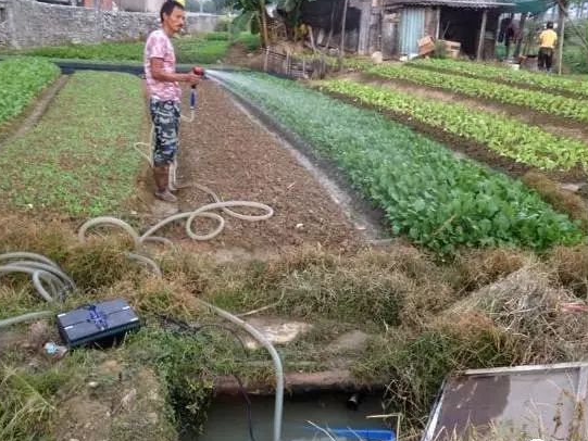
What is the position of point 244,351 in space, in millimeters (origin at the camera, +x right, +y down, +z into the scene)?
(-348, 913, 4311)

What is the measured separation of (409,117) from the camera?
1257 cm

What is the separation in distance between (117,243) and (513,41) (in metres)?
26.5

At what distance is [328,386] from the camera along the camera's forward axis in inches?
165

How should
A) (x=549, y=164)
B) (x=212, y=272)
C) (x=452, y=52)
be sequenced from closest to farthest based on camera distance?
1. (x=212, y=272)
2. (x=549, y=164)
3. (x=452, y=52)

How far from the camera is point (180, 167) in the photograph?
8.51m

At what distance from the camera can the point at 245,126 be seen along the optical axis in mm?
11298

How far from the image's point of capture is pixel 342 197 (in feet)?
24.8

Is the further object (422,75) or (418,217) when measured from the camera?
(422,75)

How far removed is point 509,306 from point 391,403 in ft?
3.44

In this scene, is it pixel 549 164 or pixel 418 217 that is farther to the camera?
pixel 549 164

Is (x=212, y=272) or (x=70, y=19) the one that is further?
(x=70, y=19)

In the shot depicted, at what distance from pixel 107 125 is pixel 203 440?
6.87 metres

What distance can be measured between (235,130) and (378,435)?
769 cm

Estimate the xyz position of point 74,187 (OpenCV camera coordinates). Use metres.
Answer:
(-2.28, -0.34, 6.46)

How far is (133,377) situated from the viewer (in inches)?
147

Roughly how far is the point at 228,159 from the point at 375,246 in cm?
348

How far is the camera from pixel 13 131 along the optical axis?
10.1m

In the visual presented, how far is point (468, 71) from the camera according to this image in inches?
746

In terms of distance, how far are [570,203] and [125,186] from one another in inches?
198

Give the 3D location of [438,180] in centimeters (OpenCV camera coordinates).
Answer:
(166, -46, 707)

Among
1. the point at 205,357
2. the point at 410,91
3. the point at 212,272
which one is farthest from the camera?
the point at 410,91

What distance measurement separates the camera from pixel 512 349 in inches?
159
